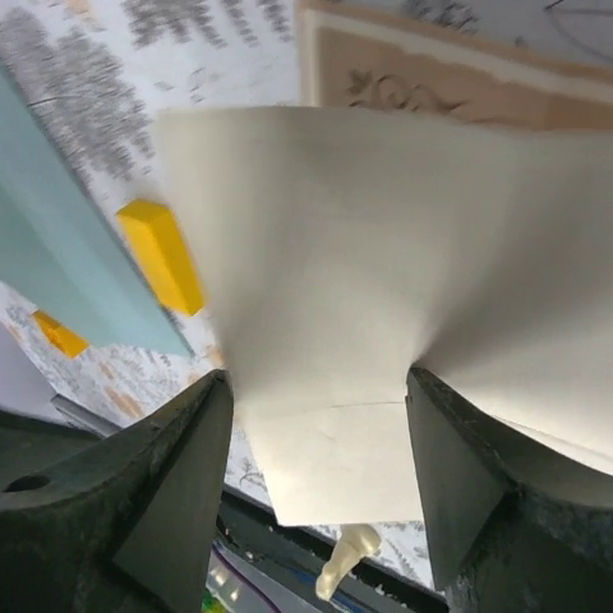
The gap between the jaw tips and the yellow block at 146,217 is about 11.7 cm.
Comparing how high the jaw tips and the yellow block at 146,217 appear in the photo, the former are lower.
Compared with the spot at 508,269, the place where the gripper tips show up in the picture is lower.
